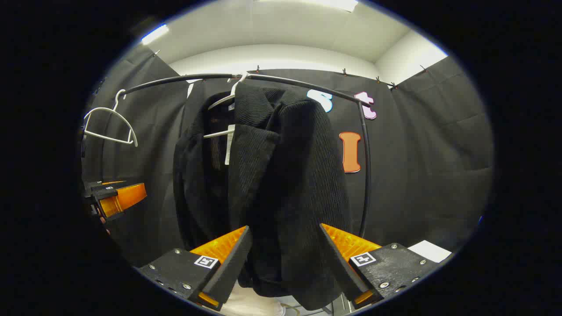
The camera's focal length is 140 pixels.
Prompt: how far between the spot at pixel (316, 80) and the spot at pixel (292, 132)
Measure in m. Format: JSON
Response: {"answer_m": 1.196}

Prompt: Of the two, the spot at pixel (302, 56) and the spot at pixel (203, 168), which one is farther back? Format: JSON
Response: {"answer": "spot at pixel (302, 56)"}

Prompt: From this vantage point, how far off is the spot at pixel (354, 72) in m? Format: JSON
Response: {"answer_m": 1.110}

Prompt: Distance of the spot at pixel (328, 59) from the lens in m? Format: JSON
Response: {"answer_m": 1.165}

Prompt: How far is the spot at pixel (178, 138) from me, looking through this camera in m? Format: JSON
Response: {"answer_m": 0.969}

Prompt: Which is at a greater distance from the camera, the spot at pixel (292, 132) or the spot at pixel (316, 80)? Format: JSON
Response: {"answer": "spot at pixel (316, 80)"}

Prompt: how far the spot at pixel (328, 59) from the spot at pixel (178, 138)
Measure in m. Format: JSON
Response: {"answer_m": 1.862}

